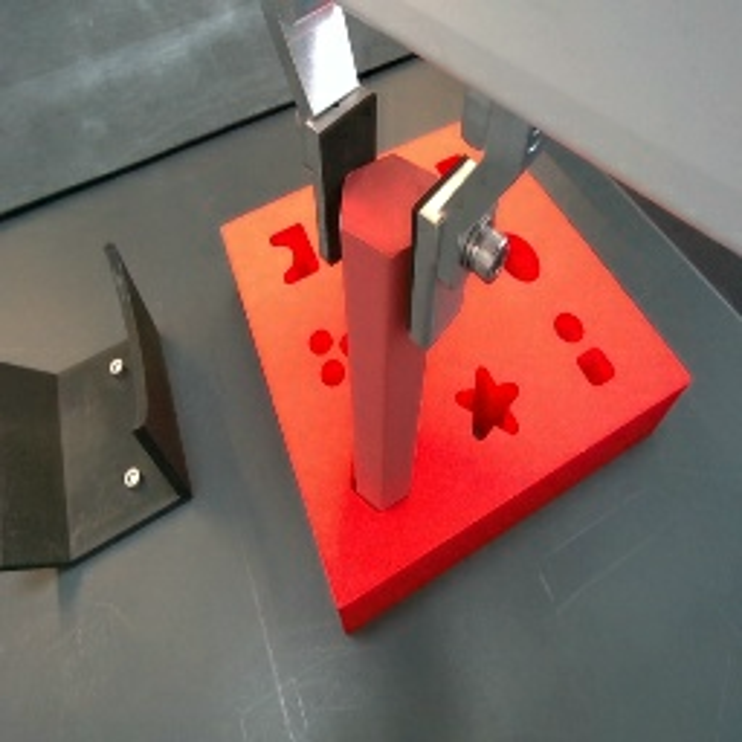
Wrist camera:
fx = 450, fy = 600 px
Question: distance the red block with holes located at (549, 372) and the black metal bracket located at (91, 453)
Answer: approx. 11.8 inches

